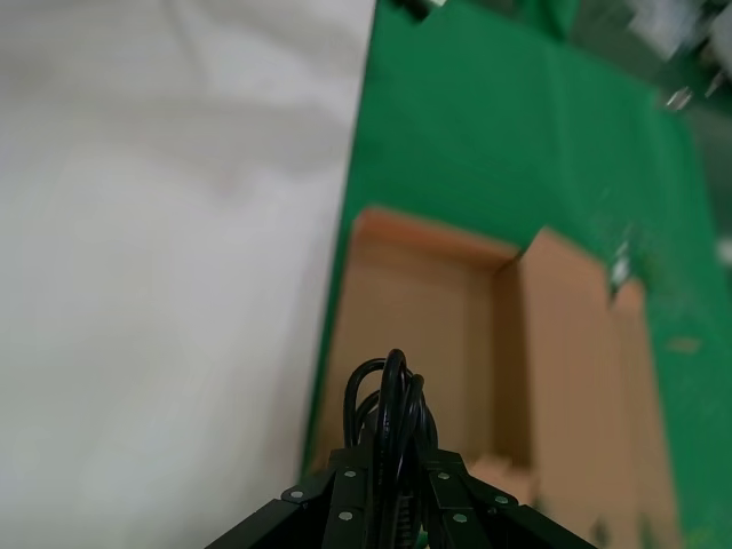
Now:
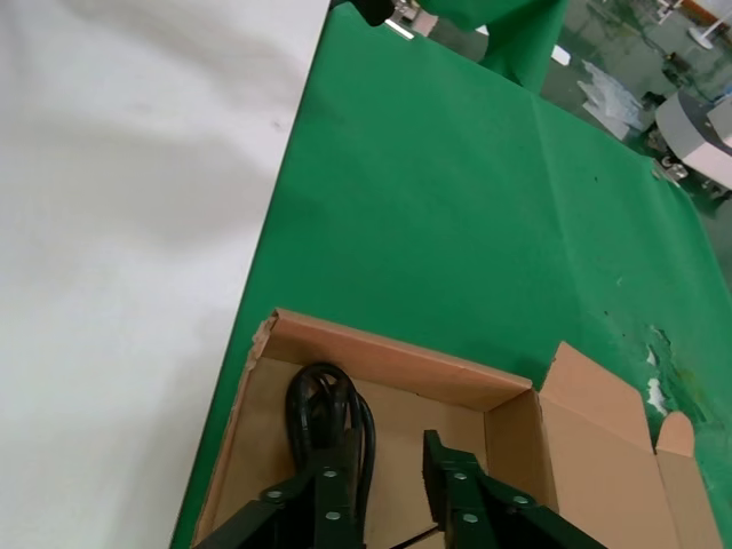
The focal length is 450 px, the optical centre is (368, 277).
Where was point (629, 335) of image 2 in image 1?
[607, 231]
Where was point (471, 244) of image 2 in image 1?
[487, 167]
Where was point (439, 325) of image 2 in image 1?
[463, 222]
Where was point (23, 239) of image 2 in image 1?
[223, 174]
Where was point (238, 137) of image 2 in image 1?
[325, 101]
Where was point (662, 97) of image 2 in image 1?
[726, 2]
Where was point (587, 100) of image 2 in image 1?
[634, 15]
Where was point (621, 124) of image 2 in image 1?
[672, 39]
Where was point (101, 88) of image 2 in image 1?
[240, 76]
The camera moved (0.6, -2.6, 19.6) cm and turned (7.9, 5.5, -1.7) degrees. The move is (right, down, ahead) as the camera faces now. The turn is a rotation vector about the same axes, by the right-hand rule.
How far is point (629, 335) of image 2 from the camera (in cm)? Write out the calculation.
In image 1: (607, 231)
Lens distortion: small
Corrected for the turn = (607, 231) rotated by (-7.9, -5.5, 1.7) degrees = (554, 300)
Parallax in x = 554 − 629 = -75 px
Pixels from centre = 554 − 368 = 186 px
Depth = (focal length × move right − pixels from centre × move ahead) / parallax = (450 × 0.6 − 186 × 19.6) / (-75) = (270 − 3645.6) / (-75) = -3375.6 / (-75) = 45.0 cm
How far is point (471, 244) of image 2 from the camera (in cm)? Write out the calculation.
In image 1: (487, 167)
Lens distortion: small
Corrected for the turn = (487, 167) rotated by (-7.9, -5.5, 1.7) degrees = (442, 235)
Parallax in x = 442 − 471 = -29 px
Pixels from centre = 442 − 368 = 74 px
Depth = (focal length × move right − pixels from centre × move ahead) / parallax = (450 × 0.6 − 74 × 19.6) / (-29) = (270 − 1450.4) / (-29) = -1180.4 / (-29) = 40.7 cm
